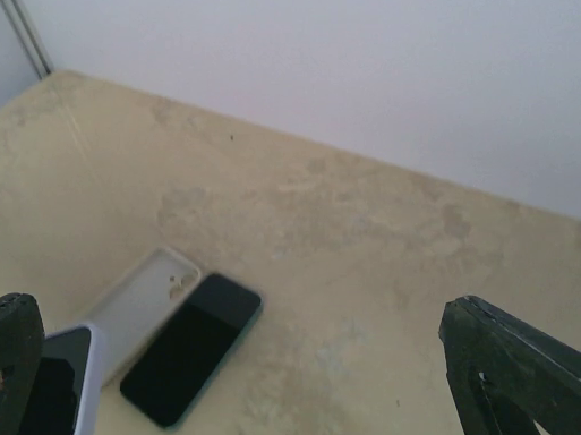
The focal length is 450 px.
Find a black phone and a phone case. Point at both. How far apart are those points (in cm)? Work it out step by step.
Black phone: pixel (176, 367), depth ≈ 40.4 cm
Phone case: pixel (133, 309), depth ≈ 46.3 cm
Difference in the image plane ≈ 6.3 cm
Depth difference = 46.3 - 40.4 = 5.9 cm
Total distance = sqrt(difference in the image plane^2 + depth difference^2) = sqrt(6.3^2 + 5.9^2) = 8.6 cm
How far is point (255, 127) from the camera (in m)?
0.658
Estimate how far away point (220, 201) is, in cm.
55.9
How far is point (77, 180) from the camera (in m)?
0.631
